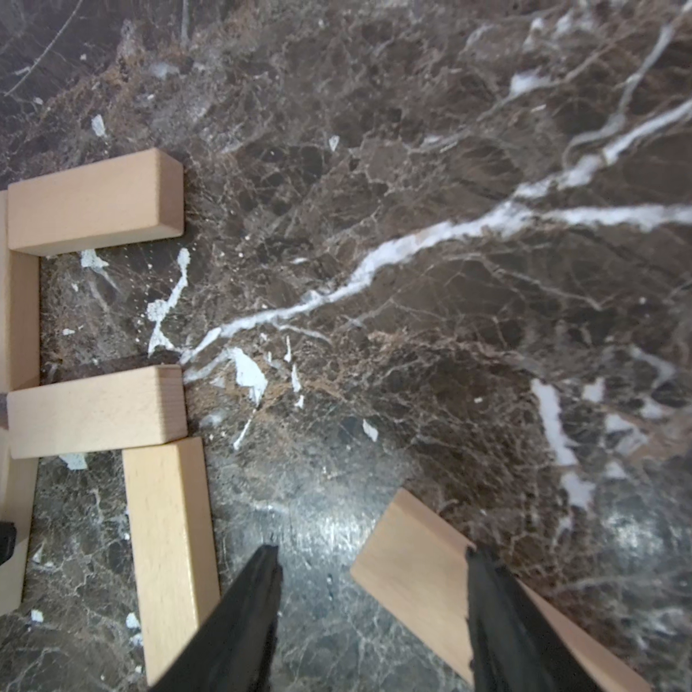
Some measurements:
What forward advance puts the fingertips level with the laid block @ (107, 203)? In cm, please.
10.4

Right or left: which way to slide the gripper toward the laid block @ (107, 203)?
left

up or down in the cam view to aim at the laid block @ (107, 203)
up

